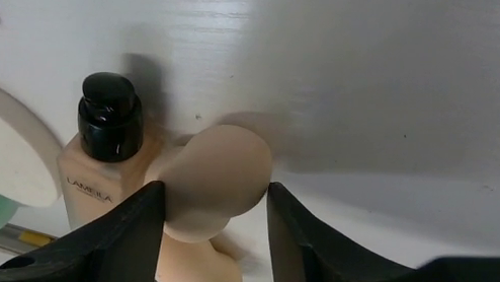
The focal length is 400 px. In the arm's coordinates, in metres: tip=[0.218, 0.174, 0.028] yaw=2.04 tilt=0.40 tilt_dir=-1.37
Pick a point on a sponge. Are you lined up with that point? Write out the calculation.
Sponge: pixel (211, 177)
Going straight down, the gripper lands at: (215, 190)
Error right in the picture ≈ 0.004 m
Error up in the picture ≈ 0.019 m
Picture right, in the arm's axes = (cos(yaw), sin(yaw)) = (cos(2.04), sin(2.04)) = (-0.452, 0.892)
Picture up, in the arm's axes = (-sin(yaw), cos(yaw)) = (-0.892, -0.452)
Move = error right · picture right + error up · picture up = 0.004 · (-0.452, 0.892) + 0.019 · (-0.892, -0.452) = (-0.019, -0.005) m
New position = tip + move = (0.218, 0.174) + (-0.019, -0.005) = (0.199, 0.169) m
Length of the move = √((-0.019)² + (-0.005)²) = 0.01965 m
Lined up (within 0.02 m)? 0.01965 < 0.02, so yes
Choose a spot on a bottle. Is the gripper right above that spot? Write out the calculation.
Bottle: pixel (105, 156)
Going straight down, the gripper lands at: (215, 190)
Error right in the picture ≈ -0.039 m
Error up in the picture ≈ 0.011 m
Picture right, in the arm's axes = (cos(yaw), sin(yaw)) = (cos(2.04), sin(2.04)) = (-0.452, 0.892)
Picture up, in the arm's axes = (-sin(yaw), cos(yaw)) = (-0.892, -0.452)
Move = error right · picture right + error up · picture up = -0.039 · (-0.452, 0.892) + 0.011 · (-0.892, -0.452) = (0.008, -0.040) m
New position = tip + move = (0.218, 0.174) + (0.008, -0.040) = (0.226, 0.134) m
Length of the move = √(0.008² + (-0.040)²) = 0.041 m
Lined up (within 0.02 m)? 0.041 ≥ 0.02, so no
